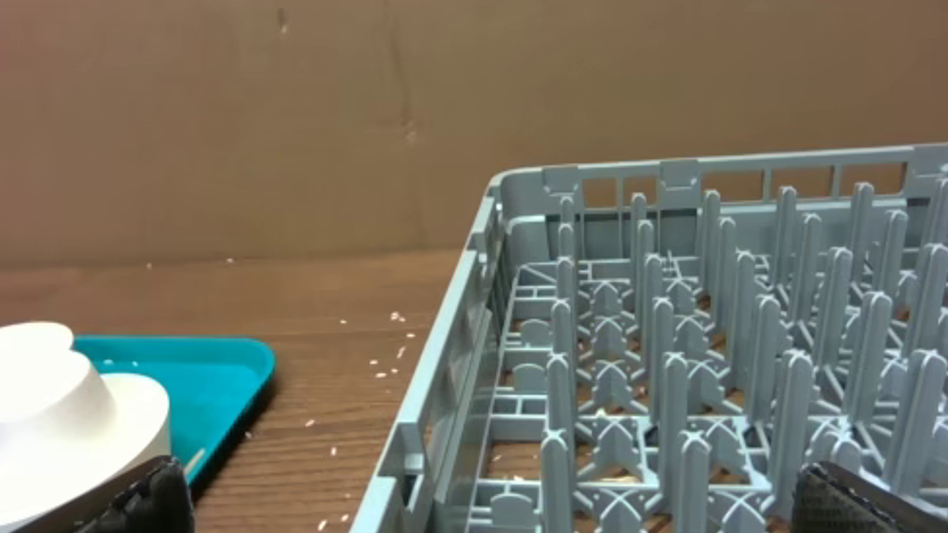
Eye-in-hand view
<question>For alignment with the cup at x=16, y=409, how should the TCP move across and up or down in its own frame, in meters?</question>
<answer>0.230 meters left and 0.120 meters down</answer>
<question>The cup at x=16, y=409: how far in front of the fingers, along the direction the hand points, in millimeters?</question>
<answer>173 millimeters</answer>
